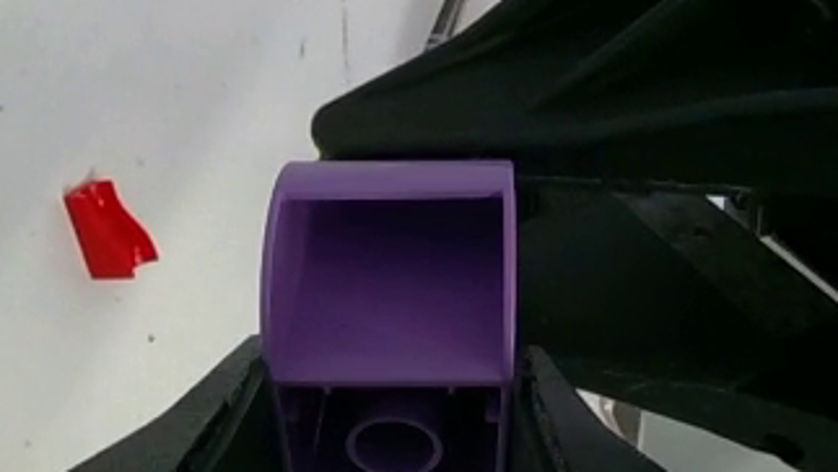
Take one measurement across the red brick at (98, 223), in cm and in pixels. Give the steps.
True span ≈ 3.7 cm
Edge pixels: (75, 187), (134, 276)
Apparent span = sqrt((134 - 75)^2 + (276 - 187)^2) = 107 px
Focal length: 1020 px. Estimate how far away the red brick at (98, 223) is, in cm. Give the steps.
Distance from the camera = focal length * true span / apparent span = 1020 * 3.7 / 107 = 35.3 cm
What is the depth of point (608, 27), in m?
0.169
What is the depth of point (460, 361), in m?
0.129
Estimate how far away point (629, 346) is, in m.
0.174
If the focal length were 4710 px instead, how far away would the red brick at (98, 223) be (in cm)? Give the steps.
Distance from the camera = focal length * true span / apparent span = 4710 * 3.7 / 107 = 162.9 cm
